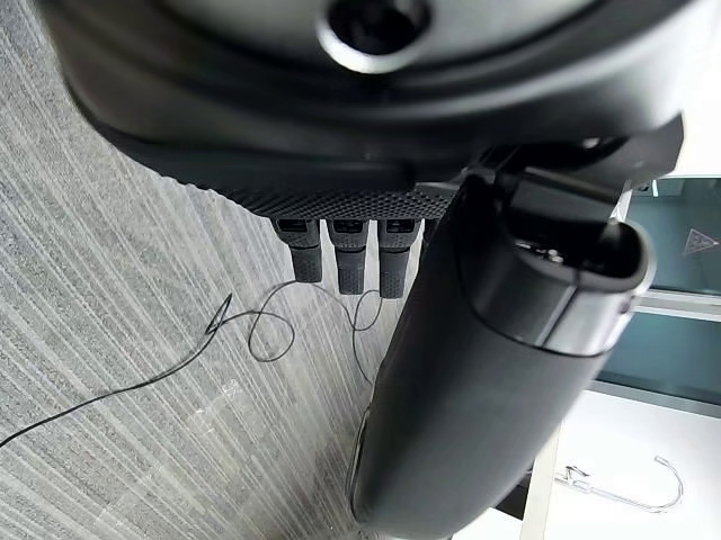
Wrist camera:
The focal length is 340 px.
Work out how far pixel (460, 132) is from the camera's viewpoint.
A. 49 mm B. 23 mm C. 10 mm D. 5 mm
Answer: A.
How far away from the viewer does pixel (434, 399) sit?
A. 106 mm B. 65 mm C. 40 mm D. 25 mm
Answer: B.
Work out how far pixel (121, 207) is from the camera's viewpoint.
A. 609 mm B. 295 mm C. 1257 mm D. 2594 mm
Answer: A.
Between pixel (404, 511) and pixel (46, 291), which is at greater depth?
A. pixel (46, 291) B. pixel (404, 511)
Answer: A.
Estimate the depth separation of pixel (124, 263) relative to pixel (46, 137).
A. 202 mm B. 113 mm C. 64 mm
Answer: B.
Estimate the distance that separates pixel (460, 132) and pixel (404, 511).
A. 150 mm B. 86 mm C. 455 mm D. 261 mm
Answer: B.
From pixel (121, 207), how far is pixel (46, 291)?
A. 180 mm B. 306 mm
Answer: A.
Estimate the real-world distance between pixel (124, 263) and pixel (434, 399).
A. 233 mm B. 414 mm C. 735 mm D. 1305 mm
Answer: C.
